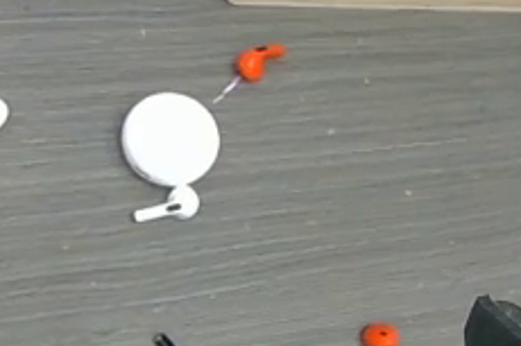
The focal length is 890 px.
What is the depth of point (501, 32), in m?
0.544
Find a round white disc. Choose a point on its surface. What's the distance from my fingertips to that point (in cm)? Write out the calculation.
Where the fingertips would meet: at (203, 308), depth ≈ 14.9 cm
Round white disc: at (168, 130), depth ≈ 44.6 cm
Ahead = object depth - fingertip depth = 44.6 - 14.9 = 29.7 cm
Right of the fingertips ≈ -2.2 cm
Down from the fingertips ≈ -5.6 cm
Straight-line distance = sqrt(ahead^2 + right^2 + down^2) = sqrt(29.7^2 + (-2.2)^2 + (-5.6)^2) = 30.3 cm
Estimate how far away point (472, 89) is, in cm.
52.2
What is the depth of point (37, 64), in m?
0.460
